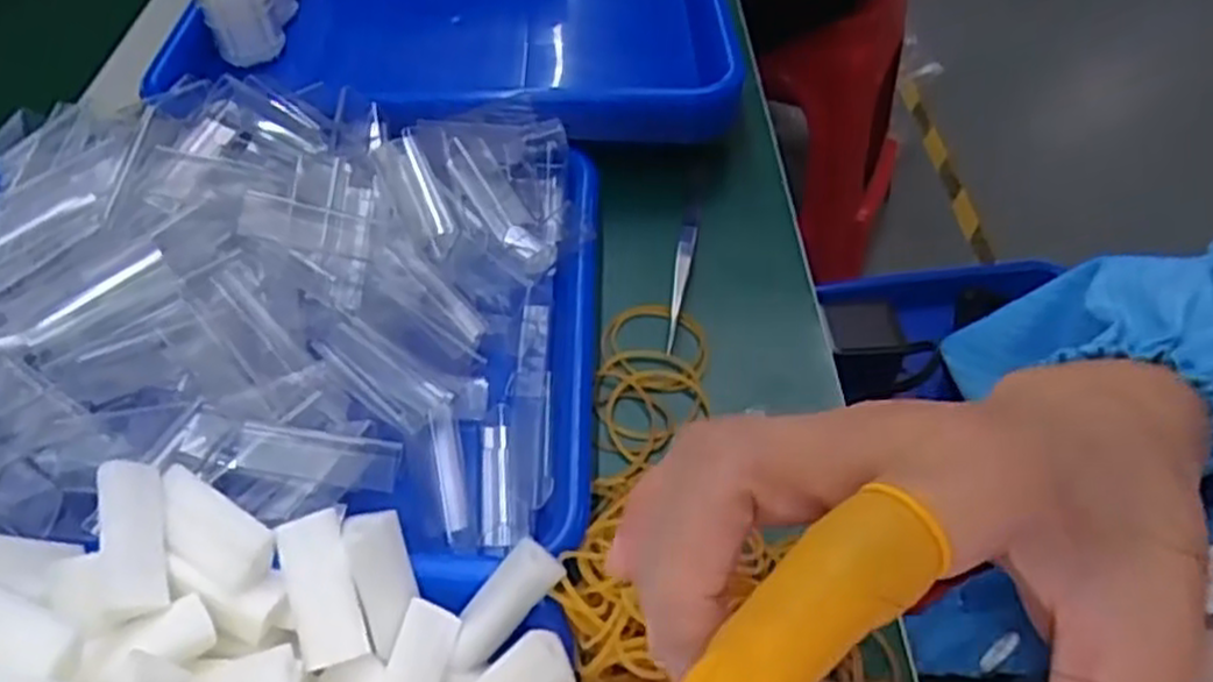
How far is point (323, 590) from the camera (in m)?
0.264
